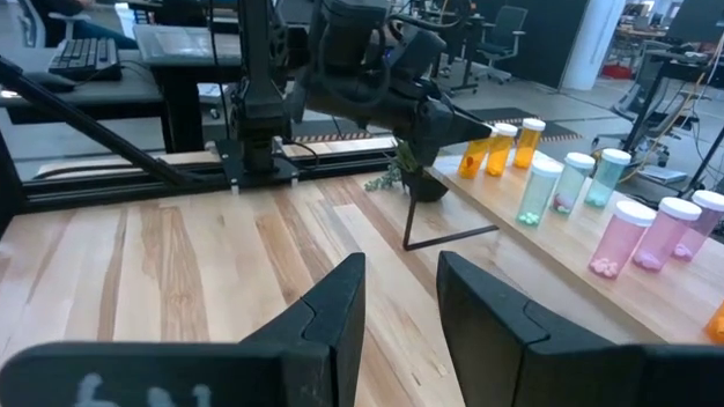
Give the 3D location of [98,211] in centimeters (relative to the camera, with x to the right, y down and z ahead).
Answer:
(-41.1, 1.2, 58.2)

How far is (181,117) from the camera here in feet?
3.16

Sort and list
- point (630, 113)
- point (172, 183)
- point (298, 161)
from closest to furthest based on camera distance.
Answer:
point (172, 183)
point (298, 161)
point (630, 113)

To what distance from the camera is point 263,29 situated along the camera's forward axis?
1.847 feet

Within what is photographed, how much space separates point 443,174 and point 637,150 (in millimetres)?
3875

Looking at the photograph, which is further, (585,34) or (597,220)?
(585,34)

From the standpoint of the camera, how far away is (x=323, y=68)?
1.197 feet

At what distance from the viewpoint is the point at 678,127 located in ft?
11.40

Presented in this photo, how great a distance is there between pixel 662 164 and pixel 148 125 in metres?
4.07

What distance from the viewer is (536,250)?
13.56 inches

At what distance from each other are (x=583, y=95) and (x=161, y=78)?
18.923 feet

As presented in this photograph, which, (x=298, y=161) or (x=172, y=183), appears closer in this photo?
(x=172, y=183)

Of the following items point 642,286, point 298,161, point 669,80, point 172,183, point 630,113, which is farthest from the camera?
point 630,113

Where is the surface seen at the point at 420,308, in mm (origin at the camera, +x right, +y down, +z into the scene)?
(72, 130, 463)

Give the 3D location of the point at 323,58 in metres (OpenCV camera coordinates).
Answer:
(-0.037, -0.138, 0.354)

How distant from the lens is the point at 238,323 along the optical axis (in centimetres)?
41.9

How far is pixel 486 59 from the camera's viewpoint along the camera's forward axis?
5.44 meters

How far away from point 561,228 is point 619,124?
490.9 cm

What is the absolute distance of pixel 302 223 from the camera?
60.3 centimetres

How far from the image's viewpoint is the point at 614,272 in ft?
0.99

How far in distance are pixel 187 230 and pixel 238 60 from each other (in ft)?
1.84

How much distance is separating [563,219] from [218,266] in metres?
0.42

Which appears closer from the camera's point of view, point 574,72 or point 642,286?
point 642,286
